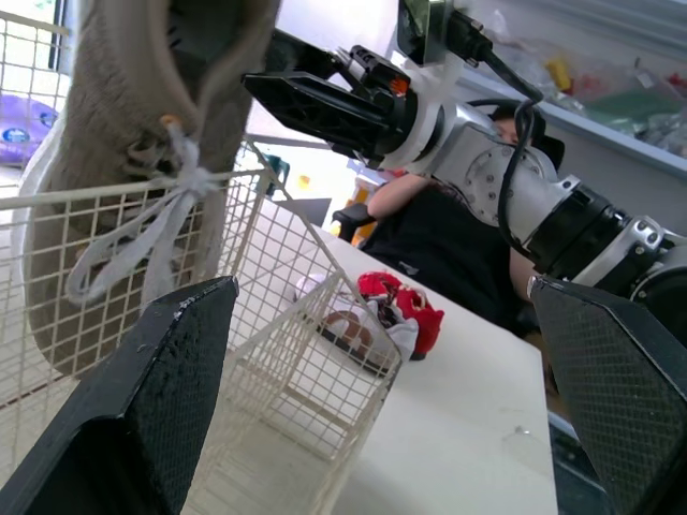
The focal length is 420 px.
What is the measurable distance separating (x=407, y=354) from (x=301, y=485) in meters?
0.19

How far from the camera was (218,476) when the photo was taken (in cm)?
28.1

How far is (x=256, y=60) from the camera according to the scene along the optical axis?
0.644 feet

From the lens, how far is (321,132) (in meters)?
0.23

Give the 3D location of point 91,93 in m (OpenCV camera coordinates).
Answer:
(-0.095, -0.060, 0.155)

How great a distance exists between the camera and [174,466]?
0.07 metres

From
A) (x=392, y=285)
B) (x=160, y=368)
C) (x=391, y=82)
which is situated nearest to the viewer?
(x=160, y=368)

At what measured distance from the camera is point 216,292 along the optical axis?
0.09 m

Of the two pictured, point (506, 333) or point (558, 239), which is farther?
point (506, 333)

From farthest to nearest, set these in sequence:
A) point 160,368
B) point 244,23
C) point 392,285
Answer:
1. point 392,285
2. point 244,23
3. point 160,368

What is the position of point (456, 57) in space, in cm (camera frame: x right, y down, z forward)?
(6.6, -11.7, 24.8)

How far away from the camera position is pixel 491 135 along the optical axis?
29.0cm

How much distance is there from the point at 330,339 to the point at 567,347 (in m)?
0.40

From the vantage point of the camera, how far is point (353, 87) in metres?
0.26

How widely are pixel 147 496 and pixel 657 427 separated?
7.5cm

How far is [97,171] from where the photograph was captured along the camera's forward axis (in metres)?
0.17

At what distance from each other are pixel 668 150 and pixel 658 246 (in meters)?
1.27

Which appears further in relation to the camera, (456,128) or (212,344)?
(456,128)

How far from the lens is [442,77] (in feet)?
0.84

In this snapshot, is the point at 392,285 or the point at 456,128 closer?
the point at 456,128

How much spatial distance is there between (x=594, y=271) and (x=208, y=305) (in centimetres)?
24.8

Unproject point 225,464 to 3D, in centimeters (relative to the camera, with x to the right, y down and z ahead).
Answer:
(-8.4, 14.8, 29.2)
